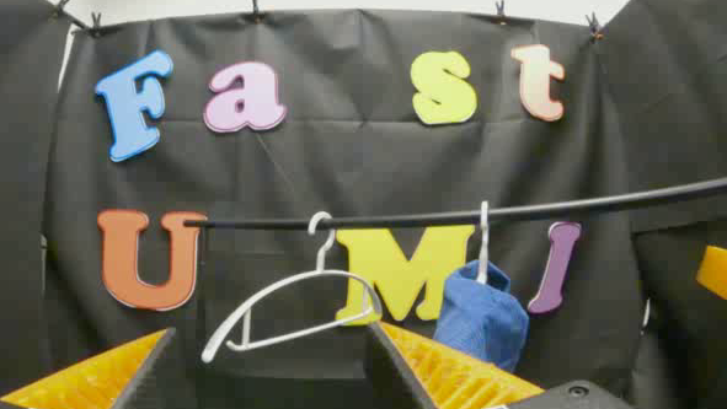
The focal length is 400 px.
From this vantage point, how far off is pixel column 305, row 39? (Unit: centimetres) Use a full sentence. The picture puts pixel column 305, row 39 at a depth of 94.1 cm.
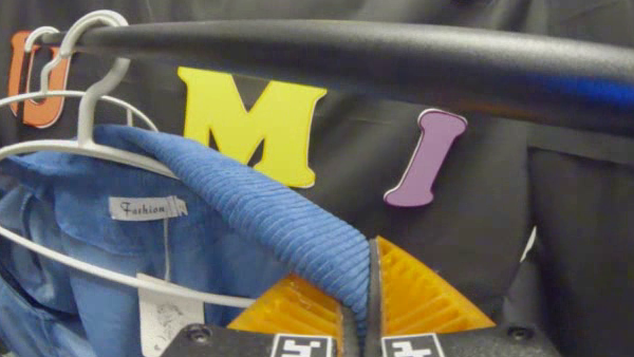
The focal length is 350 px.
From this vantage point, how far off is pixel column 455, row 144? (Unit: centimetres) Use a full sentence. The picture puts pixel column 455, row 144 at a depth of 82.0 cm.
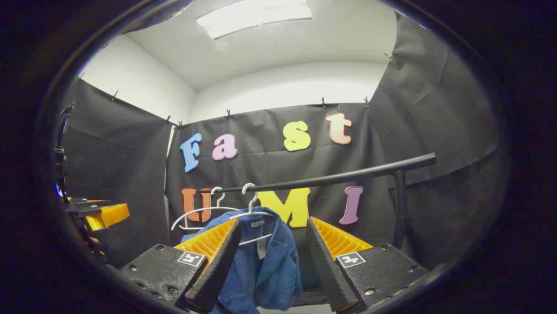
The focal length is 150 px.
From this vantage point, how far off is the rail at pixel column 329, row 179? (Unit: centimetres) Use a full sentence. The picture puts the rail at pixel column 329, row 179 at a depth of 23.8 cm.
